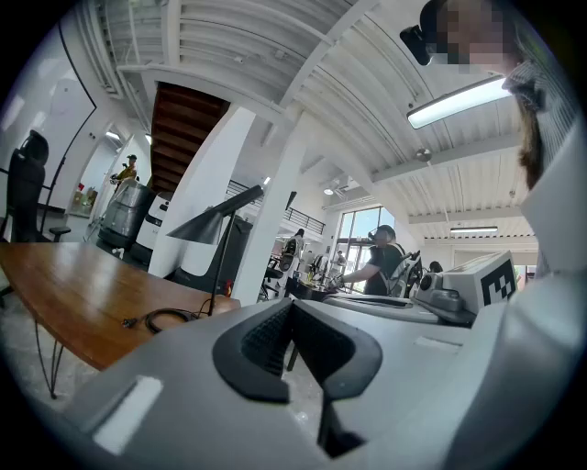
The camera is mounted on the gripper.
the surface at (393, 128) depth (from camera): 127 centimetres
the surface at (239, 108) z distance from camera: 137 centimetres
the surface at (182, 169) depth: 209 centimetres
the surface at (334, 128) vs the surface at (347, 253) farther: The surface at (347, 253)
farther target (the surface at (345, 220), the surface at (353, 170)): The surface at (345, 220)
